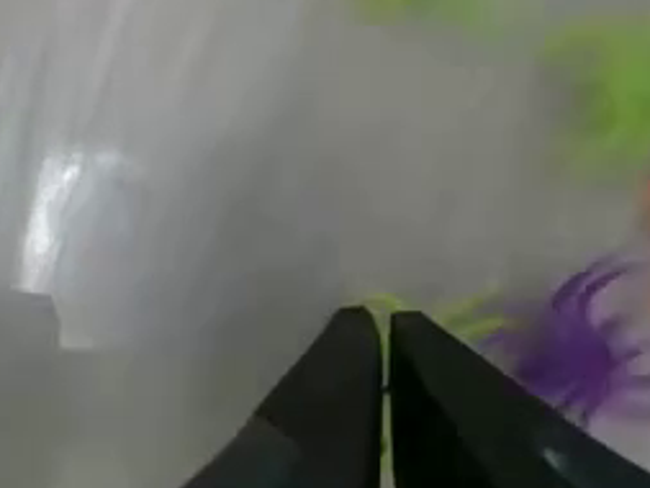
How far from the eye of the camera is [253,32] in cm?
12.6

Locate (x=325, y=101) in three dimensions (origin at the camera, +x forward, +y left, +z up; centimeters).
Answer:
(12.7, 0.0, 2.2)

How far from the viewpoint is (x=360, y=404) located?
79 millimetres

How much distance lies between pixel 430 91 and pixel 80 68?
2.09 inches

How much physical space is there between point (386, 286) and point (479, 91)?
0.111 feet

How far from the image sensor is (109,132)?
12.2cm

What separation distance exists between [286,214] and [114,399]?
0.120 ft

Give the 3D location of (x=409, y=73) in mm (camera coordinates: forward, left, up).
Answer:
(129, -13, 27)

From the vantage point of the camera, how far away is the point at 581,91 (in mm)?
132

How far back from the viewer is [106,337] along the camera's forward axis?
4.73 inches

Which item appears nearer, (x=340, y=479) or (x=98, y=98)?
(x=340, y=479)

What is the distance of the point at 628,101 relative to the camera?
13.3 cm

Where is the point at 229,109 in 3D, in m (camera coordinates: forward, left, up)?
(0.124, 0.014, 0.020)

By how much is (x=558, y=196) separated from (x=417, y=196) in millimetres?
23

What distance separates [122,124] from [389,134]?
0.040m

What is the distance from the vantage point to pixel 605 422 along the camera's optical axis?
13.0cm

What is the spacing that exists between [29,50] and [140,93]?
0.017 metres

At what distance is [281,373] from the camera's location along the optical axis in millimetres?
123

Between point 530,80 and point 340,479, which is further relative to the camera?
point 530,80

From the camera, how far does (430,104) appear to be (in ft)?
0.423
